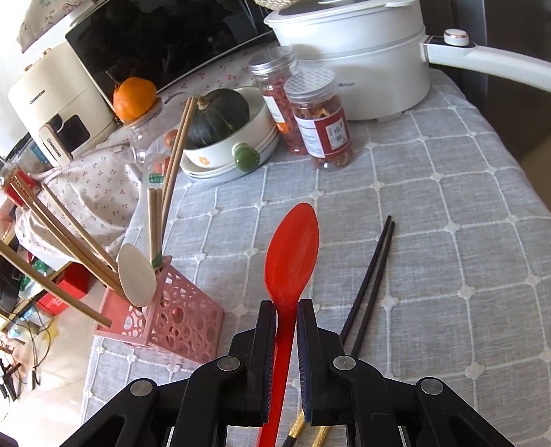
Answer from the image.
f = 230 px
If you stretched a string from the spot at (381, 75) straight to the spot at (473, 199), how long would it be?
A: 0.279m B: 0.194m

B

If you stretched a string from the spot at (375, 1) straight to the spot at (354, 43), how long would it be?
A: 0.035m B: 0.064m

B

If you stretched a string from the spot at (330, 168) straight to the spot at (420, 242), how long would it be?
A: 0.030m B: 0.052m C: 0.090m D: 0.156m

D

